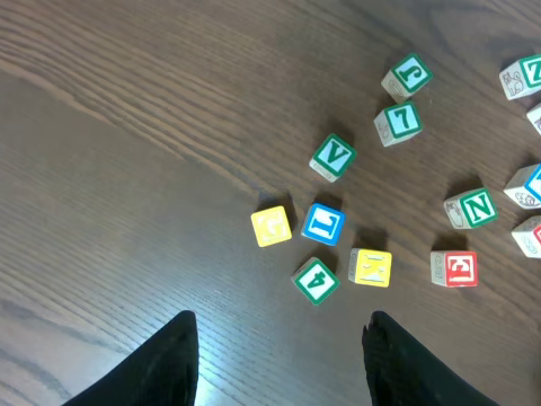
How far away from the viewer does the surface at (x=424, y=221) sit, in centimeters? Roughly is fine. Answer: 35 cm
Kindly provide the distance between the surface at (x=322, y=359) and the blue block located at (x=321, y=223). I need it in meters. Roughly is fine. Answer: 0.13 m
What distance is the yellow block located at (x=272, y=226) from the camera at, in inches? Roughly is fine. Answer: 13 in
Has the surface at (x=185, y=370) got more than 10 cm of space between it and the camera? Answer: no
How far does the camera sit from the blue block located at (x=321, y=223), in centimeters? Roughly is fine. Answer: 32 cm
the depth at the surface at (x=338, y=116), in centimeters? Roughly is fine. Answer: 36 cm
